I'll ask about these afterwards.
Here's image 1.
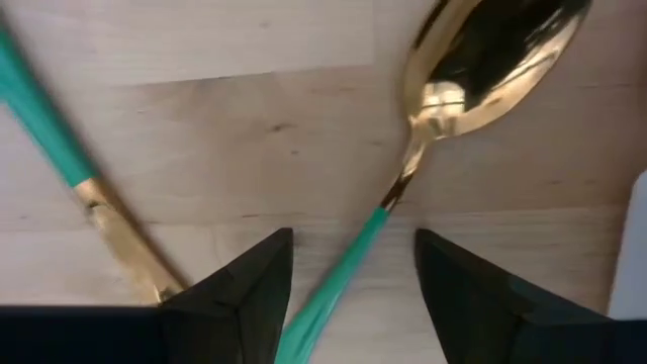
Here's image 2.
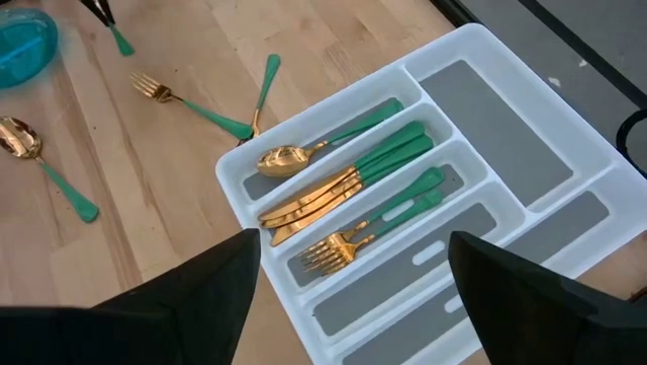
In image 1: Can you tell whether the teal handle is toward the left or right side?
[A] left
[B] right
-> [A] left
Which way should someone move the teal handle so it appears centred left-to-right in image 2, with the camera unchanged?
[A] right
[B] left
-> [A] right
